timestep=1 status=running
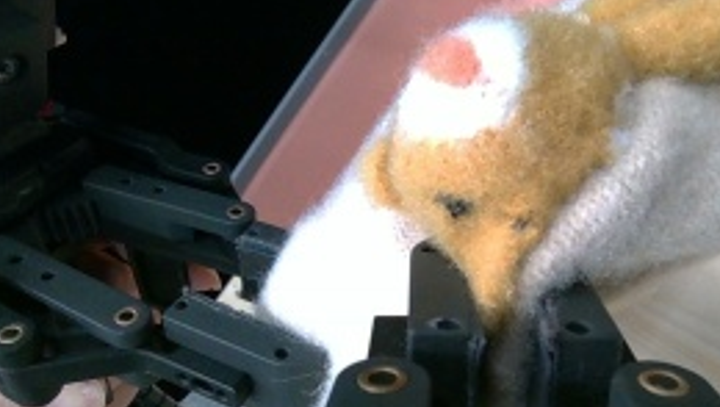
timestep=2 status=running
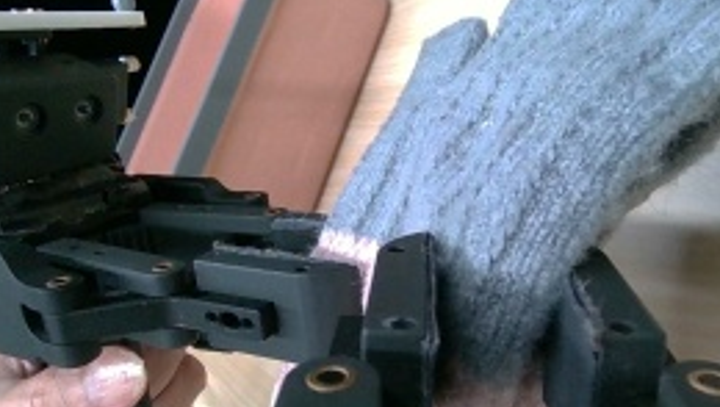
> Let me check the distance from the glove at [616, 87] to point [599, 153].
10 mm.
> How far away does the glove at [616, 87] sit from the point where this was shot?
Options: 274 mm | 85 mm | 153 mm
85 mm
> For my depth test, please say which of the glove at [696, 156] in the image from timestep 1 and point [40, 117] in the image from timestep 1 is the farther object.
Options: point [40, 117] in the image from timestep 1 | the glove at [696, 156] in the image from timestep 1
point [40, 117] in the image from timestep 1
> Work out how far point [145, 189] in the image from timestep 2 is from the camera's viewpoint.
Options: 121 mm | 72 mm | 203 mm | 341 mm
203 mm
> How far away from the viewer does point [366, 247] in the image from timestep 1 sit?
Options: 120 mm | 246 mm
120 mm
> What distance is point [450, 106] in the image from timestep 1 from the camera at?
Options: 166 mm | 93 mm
93 mm
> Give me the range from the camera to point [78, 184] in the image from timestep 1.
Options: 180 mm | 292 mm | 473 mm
180 mm
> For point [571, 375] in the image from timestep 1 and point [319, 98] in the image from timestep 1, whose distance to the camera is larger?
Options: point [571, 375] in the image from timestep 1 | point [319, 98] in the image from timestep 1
point [319, 98] in the image from timestep 1
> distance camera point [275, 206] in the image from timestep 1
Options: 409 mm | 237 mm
409 mm
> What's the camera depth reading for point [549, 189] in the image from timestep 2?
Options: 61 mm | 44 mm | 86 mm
86 mm
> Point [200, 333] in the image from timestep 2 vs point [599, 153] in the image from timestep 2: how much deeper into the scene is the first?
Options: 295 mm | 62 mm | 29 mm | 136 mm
62 mm
